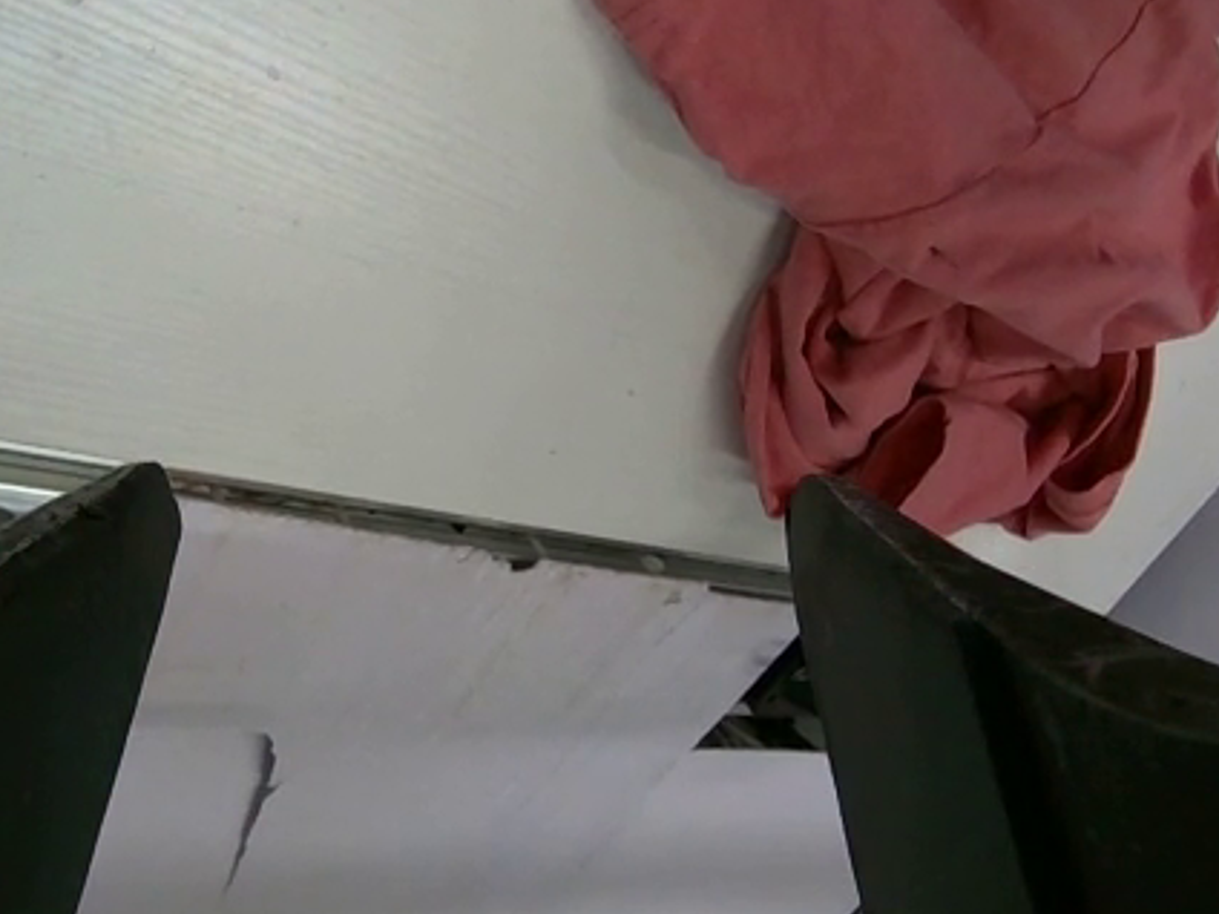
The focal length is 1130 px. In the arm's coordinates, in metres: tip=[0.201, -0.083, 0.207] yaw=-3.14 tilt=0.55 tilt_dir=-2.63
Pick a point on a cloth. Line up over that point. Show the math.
Cloth: at (930, 4)
Where the gripper would land: (146, 41)
Gap right in the picture ≈ 0.221 m
Gap up in the picture ≈ -0.010 m, after correcting for the viewing angle (in raw pixels, the point is above the landing spot)
Picture right, in the arm's axes = (cos(yaw), sin(yaw)) = (cos(-3.14), sin(-3.14)) = (-1.000, -0.002)
Picture up, in the arm's axes = (-sin(yaw), cos(yaw)) = (0.002, -1.000)
Move = gap right × picture right + gap up × picture up = 0.221 × (-1.000, -0.002) + (-0.010) × (0.002, -1.000) = (-0.221, 0.010) m
New position = tip + move = (0.201, -0.083) + (-0.221, 0.010) = (-0.020, -0.073) m
Length of the move = √((-0.221)² + 0.010²) = 0.221 m
Already lined up (within 0.02 m)? 0.221 ≥ 0.02, so no
